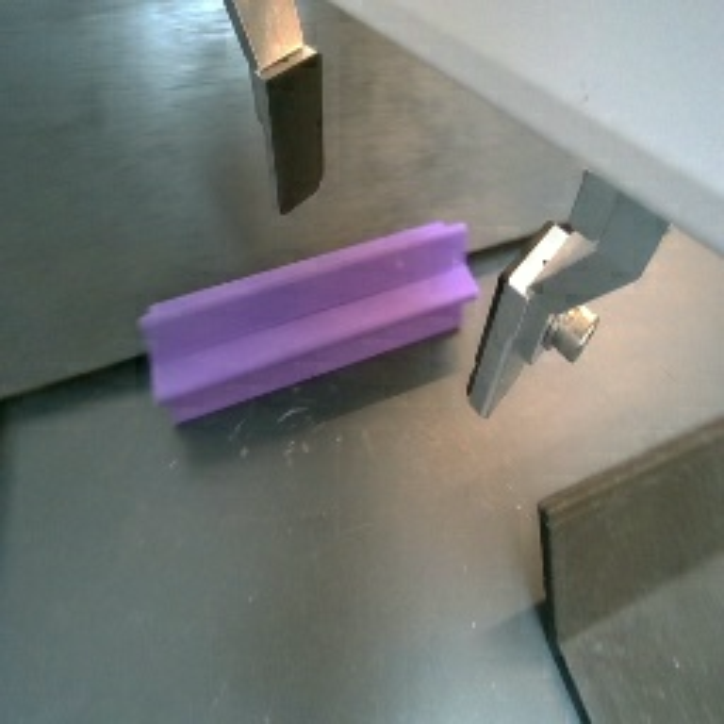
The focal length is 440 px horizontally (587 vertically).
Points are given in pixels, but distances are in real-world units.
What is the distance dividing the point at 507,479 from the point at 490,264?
0.344 ft

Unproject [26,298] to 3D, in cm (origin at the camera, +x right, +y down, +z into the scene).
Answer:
(-14.9, -2.3, 19.9)

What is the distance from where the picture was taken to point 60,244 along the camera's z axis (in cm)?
20.1

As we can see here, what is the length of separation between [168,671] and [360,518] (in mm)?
83

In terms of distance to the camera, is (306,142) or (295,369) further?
(295,369)

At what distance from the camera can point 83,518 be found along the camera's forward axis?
0.604ft

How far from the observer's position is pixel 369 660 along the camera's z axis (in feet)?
0.529

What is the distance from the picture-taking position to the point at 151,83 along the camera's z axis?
8.09 inches

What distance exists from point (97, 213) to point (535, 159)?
0.772 ft

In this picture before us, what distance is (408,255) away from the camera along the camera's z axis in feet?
0.684

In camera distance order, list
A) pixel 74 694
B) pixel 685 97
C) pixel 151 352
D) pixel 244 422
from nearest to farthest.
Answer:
pixel 685 97 < pixel 74 694 < pixel 151 352 < pixel 244 422

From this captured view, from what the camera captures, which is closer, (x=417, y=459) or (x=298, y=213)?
(x=417, y=459)

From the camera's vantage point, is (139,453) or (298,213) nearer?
(139,453)

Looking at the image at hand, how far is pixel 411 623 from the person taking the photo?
0.549 ft

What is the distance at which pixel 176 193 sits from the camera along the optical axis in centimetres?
21.2

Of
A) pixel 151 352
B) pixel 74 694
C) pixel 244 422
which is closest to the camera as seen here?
pixel 74 694

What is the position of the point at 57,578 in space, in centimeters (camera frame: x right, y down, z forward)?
(-11.6, 6.3, 17.3)

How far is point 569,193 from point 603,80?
232mm

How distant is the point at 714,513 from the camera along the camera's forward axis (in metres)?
0.170

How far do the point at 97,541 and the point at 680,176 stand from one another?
205 millimetres

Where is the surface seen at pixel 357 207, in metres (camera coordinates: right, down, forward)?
(0.002, -0.062, 0.234)

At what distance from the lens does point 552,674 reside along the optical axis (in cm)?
16.0

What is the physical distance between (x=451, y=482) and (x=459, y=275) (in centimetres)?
7.5
